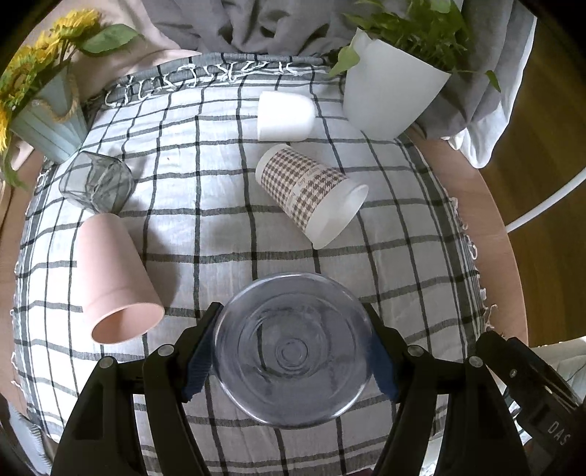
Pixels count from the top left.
**For a time-of-flight sensor at the lens, would the white cup near (286, 115) or the pink cup near (114, 275) return its echo earlier? Answer the pink cup near (114, 275) or the white cup near (286, 115).**
The pink cup.

**Reading across the image the way English is read, which one comes later, the houndstooth paper cup near (311, 190) or the pink cup near (114, 275)?**
The houndstooth paper cup.

**If a vertical line is drawn on the image halfway between the houndstooth paper cup near (311, 190) and the pink cup near (114, 275), is the pink cup near (114, 275) to its left or right?**
Left.

